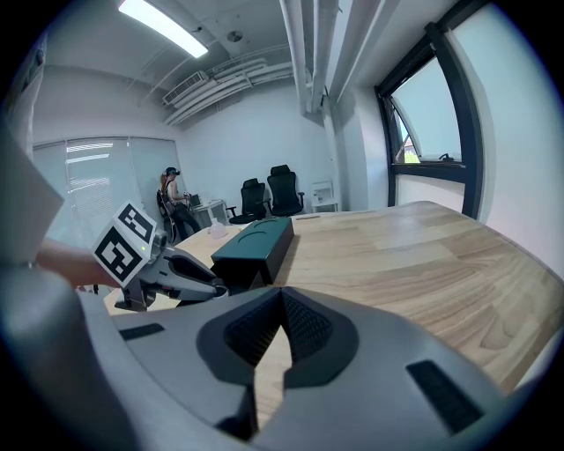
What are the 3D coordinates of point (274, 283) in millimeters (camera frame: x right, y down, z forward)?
(-18, 131, 272)

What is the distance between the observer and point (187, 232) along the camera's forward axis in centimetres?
224.1

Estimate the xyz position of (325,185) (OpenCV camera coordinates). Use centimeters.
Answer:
(75.8, -66.2, 225.2)

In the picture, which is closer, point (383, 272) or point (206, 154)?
point (383, 272)

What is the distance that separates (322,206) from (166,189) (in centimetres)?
279.1

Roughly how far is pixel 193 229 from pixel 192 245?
6.858 feet

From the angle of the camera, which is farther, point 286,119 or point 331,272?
point 286,119

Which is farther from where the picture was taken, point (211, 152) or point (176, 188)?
point (211, 152)

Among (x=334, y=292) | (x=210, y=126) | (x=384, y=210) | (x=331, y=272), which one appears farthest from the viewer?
(x=210, y=126)

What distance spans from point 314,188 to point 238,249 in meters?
2.22

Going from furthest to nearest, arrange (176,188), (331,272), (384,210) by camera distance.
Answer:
(176,188) → (384,210) → (331,272)

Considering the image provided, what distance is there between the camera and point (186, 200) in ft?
7.13

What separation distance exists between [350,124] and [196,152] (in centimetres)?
297.4

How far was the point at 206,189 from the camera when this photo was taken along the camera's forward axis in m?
2.71

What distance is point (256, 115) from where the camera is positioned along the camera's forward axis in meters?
2.08

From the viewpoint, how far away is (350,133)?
4.680 feet

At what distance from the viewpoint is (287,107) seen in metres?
1.96

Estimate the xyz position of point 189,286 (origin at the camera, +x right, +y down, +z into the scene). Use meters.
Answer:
(-0.137, 0.093, 0.160)

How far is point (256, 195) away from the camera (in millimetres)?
2385

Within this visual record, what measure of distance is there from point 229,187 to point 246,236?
2581 millimetres

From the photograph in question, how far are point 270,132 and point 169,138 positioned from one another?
2244 millimetres

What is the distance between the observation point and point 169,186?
1840 mm

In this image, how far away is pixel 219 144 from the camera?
234.7 centimetres
